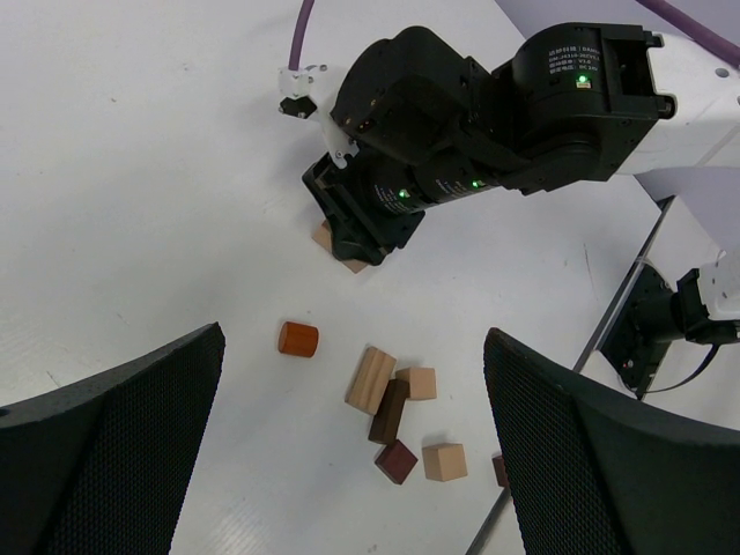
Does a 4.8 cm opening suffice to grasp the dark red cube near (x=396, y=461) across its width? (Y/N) Y
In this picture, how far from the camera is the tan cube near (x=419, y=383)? 44.1 cm
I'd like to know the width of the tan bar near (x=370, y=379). 3.4 cm
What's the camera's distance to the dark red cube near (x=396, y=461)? 42.4 cm
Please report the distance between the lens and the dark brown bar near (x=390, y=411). 42.3 cm
